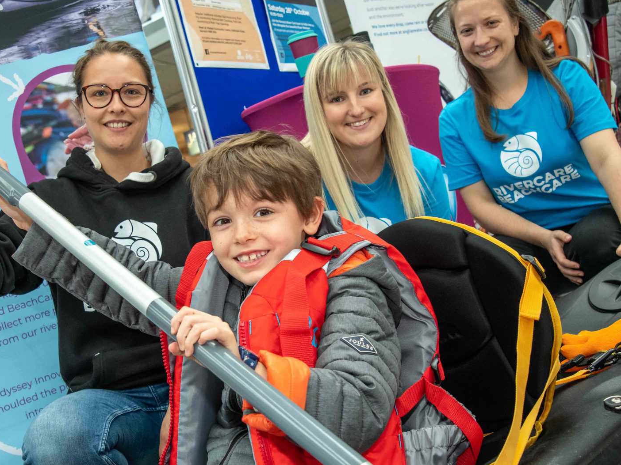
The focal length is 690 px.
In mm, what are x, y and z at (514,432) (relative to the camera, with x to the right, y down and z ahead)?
(309, 306, 1074)

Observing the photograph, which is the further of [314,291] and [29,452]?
[29,452]

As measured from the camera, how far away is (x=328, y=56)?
5.89ft

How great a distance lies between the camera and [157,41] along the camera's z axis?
8.00m

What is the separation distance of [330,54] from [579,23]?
1637 millimetres

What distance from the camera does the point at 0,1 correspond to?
198 cm

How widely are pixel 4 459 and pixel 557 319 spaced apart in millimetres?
1450

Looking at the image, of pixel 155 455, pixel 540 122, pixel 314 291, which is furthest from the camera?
pixel 540 122

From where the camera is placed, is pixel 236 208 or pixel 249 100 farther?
pixel 249 100

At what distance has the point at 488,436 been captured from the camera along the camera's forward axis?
53.6 inches

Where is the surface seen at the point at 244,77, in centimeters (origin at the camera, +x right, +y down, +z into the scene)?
(-24, -57, 253)

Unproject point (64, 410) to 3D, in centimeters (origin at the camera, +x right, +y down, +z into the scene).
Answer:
(-53, 38, 144)

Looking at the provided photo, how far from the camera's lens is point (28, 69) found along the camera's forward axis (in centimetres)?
200

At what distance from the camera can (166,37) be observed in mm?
8254

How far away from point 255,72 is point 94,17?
664 mm

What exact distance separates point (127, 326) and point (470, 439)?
0.75 m

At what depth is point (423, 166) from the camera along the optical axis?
196 cm

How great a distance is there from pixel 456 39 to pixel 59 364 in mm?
1487

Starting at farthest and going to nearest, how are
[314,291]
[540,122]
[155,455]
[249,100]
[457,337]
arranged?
1. [249,100]
2. [540,122]
3. [155,455]
4. [457,337]
5. [314,291]

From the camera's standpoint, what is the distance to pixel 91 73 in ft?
5.42

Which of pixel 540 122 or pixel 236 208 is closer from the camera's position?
pixel 236 208

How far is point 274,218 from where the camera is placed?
1201 millimetres

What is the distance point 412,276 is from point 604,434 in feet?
1.28
